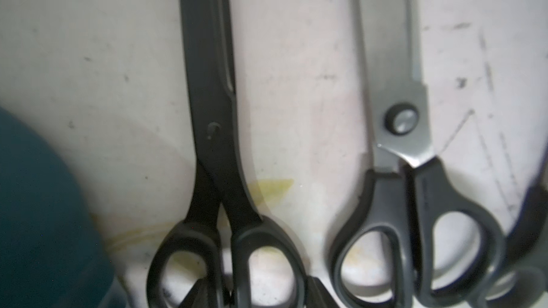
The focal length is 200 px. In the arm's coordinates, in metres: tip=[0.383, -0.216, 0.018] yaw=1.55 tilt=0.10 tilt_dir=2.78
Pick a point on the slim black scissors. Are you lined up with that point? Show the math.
Slim black scissors: at (205, 21)
Where the gripper would land: (258, 284)
Offset right in the image: about -0.014 m
Offset up in the image: about 0.099 m
Image right, in the arm's axes = (cos(yaw), sin(yaw)) = (cos(1.55), sin(1.55)) = (0.021, 1.000)
Image up, in the arm's axes = (-sin(yaw), cos(yaw)) = (-1.000, 0.021)
Move = offset right * image right + offset up * image up = -0.014 * (0.021, 1.000) + 0.099 * (-1.000, 0.021) = (-0.099, -0.012) m
Goal = tip + move = (0.383, -0.216) + (-0.099, -0.012) = (0.284, -0.228) m
Length of the move = sqrt((-0.099)^2 + (-0.012)^2) = 0.100 m
Lined up (within 0.02 m)? 0.100 >= 0.02, so no
